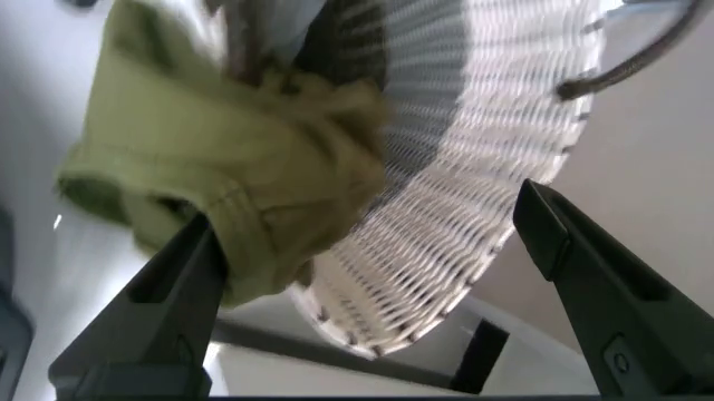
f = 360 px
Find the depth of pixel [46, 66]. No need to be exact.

47 centimetres.

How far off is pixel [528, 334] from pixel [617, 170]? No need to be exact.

40 centimetres.

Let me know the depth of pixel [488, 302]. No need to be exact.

87 centimetres.

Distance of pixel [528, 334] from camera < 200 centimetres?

Yes.

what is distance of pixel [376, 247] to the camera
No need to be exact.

37 centimetres.

